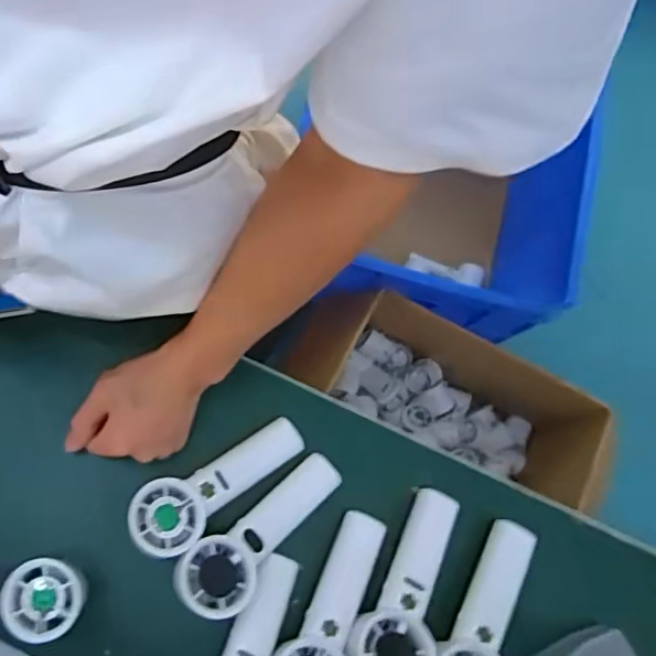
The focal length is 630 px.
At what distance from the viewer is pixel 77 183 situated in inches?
11.92

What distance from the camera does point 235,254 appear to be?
438 millimetres

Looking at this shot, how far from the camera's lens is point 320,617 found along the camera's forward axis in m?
0.491

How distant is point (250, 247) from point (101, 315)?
4.89 inches

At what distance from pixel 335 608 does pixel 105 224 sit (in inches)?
13.34

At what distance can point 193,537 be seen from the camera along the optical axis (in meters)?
0.475

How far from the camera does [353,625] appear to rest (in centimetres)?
49.6

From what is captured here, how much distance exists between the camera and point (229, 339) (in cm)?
46.2

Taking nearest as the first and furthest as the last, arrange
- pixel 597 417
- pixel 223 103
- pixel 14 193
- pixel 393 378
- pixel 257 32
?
pixel 257 32, pixel 223 103, pixel 14 193, pixel 597 417, pixel 393 378

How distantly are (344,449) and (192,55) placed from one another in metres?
0.386

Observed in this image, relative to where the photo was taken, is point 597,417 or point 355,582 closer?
point 355,582

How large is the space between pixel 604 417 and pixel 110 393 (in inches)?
33.16

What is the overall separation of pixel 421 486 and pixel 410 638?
4.71 inches

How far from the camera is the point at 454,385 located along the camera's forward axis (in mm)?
1279

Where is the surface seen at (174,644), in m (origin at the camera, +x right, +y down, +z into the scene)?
(-0.126, 0.258, 0.502)

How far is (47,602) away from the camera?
449mm

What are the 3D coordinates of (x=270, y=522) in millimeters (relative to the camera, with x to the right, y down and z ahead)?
(-48, 156, 508)

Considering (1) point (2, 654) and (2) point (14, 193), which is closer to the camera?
(2) point (14, 193)

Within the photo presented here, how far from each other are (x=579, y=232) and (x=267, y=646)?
870mm

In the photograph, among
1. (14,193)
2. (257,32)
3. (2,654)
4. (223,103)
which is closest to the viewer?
(257,32)

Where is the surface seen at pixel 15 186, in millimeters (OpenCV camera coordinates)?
(-190, -86, 355)

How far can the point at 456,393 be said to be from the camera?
4.136ft

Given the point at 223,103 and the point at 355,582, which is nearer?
the point at 223,103
